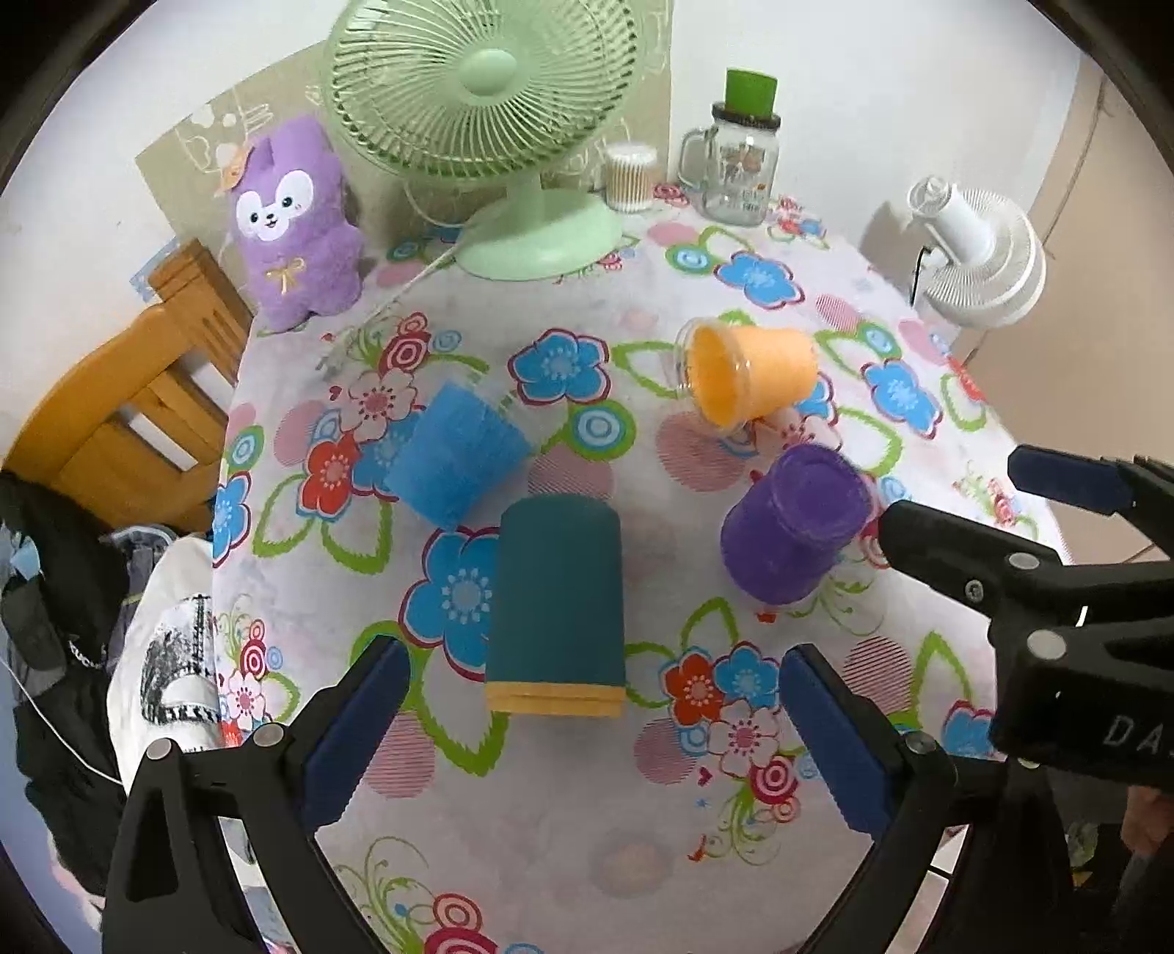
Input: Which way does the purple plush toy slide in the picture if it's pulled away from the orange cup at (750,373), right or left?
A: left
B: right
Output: A
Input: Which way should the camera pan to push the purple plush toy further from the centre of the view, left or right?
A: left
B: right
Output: B
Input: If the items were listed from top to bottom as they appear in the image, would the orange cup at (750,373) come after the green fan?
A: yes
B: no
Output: A
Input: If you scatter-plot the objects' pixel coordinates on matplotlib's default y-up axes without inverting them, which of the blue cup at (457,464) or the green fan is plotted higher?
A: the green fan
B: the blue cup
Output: B
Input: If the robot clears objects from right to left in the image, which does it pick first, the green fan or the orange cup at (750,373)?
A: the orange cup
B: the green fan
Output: A
